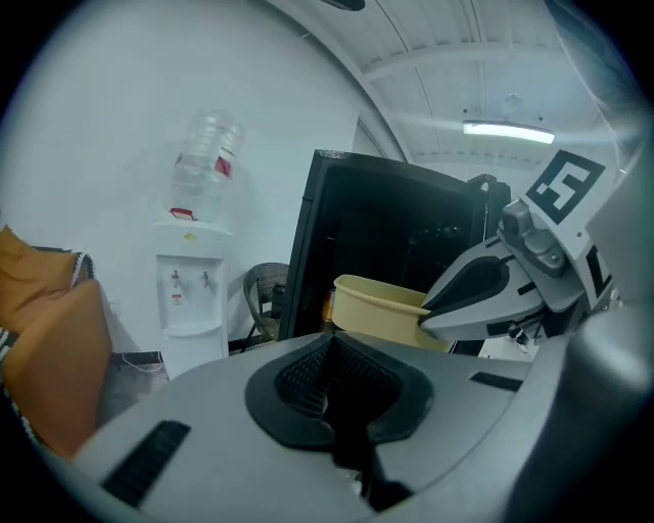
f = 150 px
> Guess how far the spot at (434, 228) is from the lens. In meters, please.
0.323 m from the camera.
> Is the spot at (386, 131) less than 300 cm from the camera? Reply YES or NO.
YES
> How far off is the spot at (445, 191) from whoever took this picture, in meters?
Estimated at 0.246 m.
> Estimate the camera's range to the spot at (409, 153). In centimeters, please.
About 216.3 cm.
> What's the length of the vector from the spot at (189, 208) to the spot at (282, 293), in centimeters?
Just about 62.9 cm.
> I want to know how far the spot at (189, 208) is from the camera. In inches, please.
I'd say 17.1 in.
